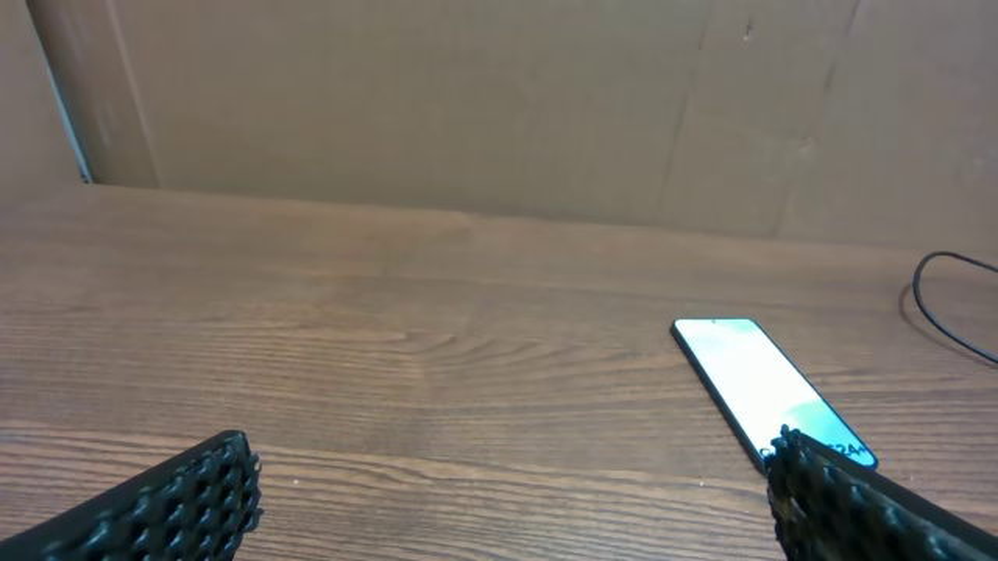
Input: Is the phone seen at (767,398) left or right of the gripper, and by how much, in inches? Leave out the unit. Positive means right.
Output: 7
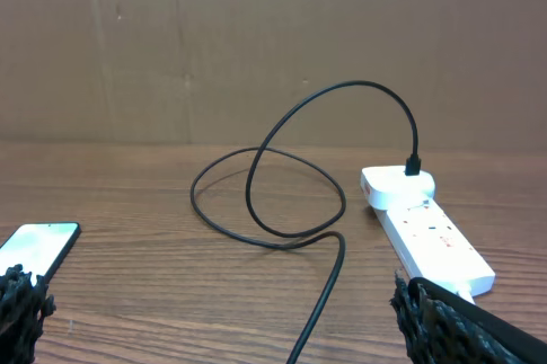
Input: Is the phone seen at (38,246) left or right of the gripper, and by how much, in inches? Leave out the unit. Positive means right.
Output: -8
